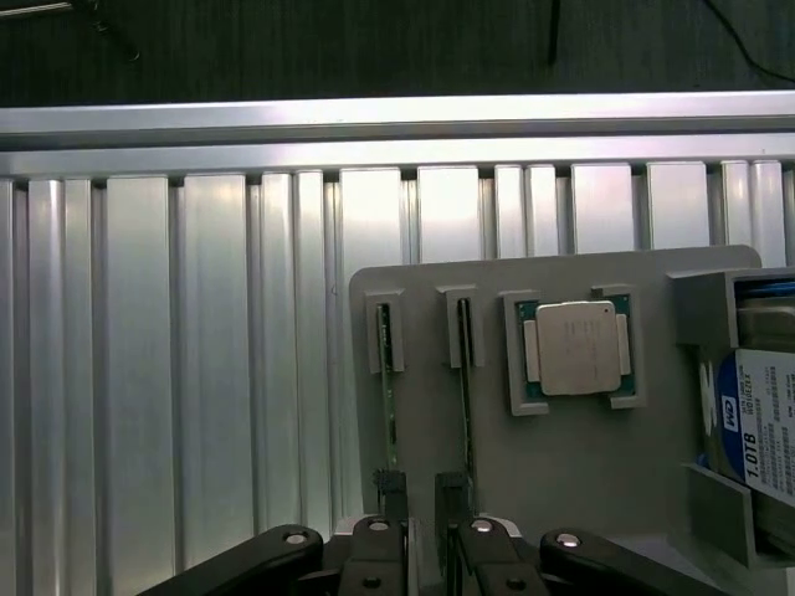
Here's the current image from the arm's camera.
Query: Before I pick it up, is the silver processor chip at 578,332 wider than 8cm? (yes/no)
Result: No
